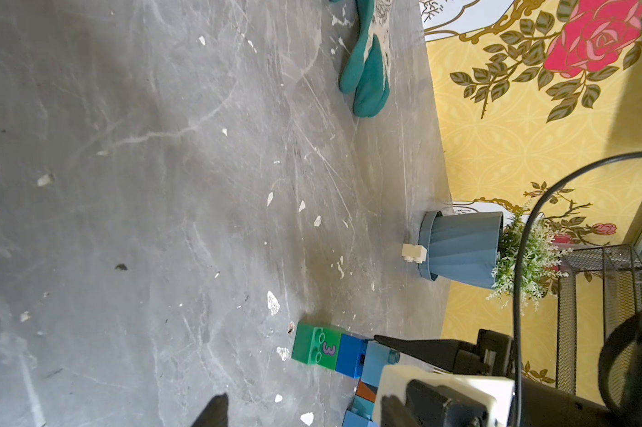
The green brick at (317, 349) stays put; if you carried the white brick at (414, 253) there, would you move it right or left across the image?
Left.
Would the fingertips overshoot the level of the white brick at (414, 253) were the gripper moved 20 cm forward along its axis? (yes/no)
No.
If the robot picked up the green brick at (317, 349) and carried it to the white brick at (414, 253), would that object end up farther from the camera or closer to it than where it started?
Farther.
If the white brick at (414, 253) is your reference, is the green brick at (317, 349) up or down in this image?
Down.
